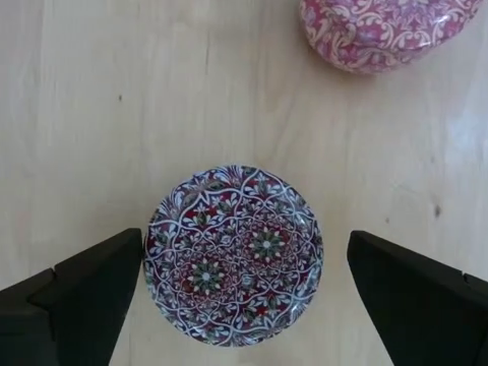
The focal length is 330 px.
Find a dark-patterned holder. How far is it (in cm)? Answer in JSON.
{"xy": [233, 257], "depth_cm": 10.6}
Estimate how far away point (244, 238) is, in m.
0.106
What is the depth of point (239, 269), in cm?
10.6
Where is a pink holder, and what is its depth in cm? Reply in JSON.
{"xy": [383, 32], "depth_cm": 11.5}
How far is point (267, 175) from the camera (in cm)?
10.6
